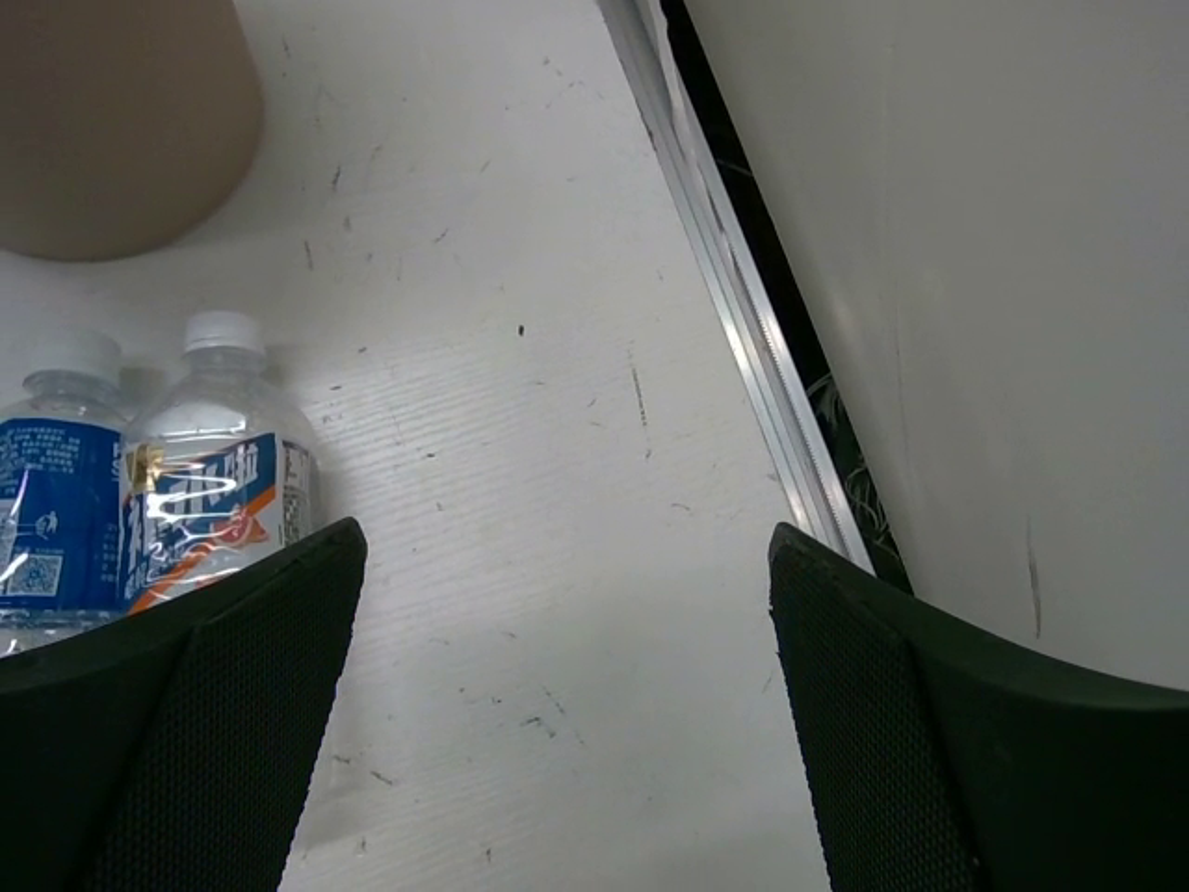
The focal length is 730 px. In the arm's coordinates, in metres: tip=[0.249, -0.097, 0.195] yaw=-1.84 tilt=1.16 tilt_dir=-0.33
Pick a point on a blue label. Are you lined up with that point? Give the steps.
Blue label: at (60, 465)
Where the gripper would land if it went straight down: (526, 600)
Gap right in the image: about -0.171 m
Gap up in the image: about 0.040 m
Image right, in the arm's axes = (cos(yaw), sin(yaw)) = (cos(-1.84), sin(-1.84)) = (-0.266, -0.964)
Image up, in the arm's axes = (-sin(yaw), cos(yaw)) = (0.964, -0.266)
Move = gap right * image right + gap up * image up = -0.171 * (-0.266, -0.964) + 0.040 * (0.964, -0.266) = (0.084, 0.154) m
New position = tip + move = (0.249, -0.097) + (0.084, 0.154) = (0.333, 0.057) m
Length of the move = sqrt(0.084^2 + 0.154^2) = 0.175 m
Lined up (within 0.02 m)? 0.175 >= 0.02, so no
